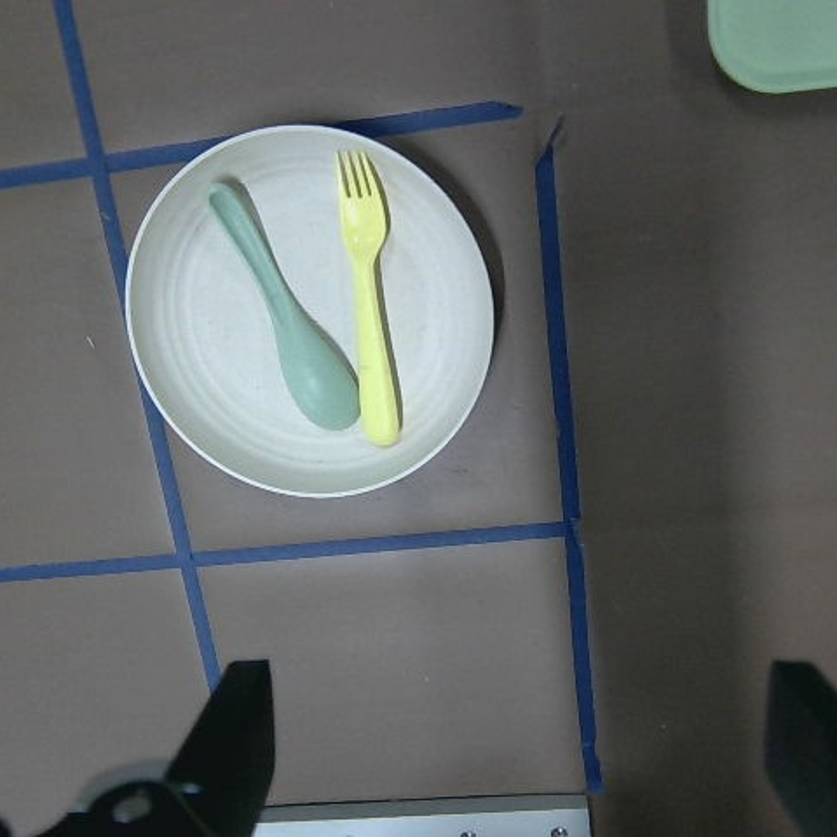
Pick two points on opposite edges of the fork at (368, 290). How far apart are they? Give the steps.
Actual size ≈ 16.1 cm
Endpoints: (358, 151), (381, 445)
Size in the image = √((381 − 358)² + (445 − 151)²) = 295 px
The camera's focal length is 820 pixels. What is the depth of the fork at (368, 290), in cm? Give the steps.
Distance from the camera = focal length × actual size ÷ size in the image = 820 × 16.1 ÷ 295 = 44.8 cm
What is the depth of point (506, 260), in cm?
45.0
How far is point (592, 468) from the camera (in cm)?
48.0
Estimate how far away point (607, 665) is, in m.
0.52
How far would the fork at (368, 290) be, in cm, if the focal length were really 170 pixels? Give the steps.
Distance from the camera = focal length × actual size ÷ size in the image = 170 × 16.1 ÷ 295 = 9.3 cm
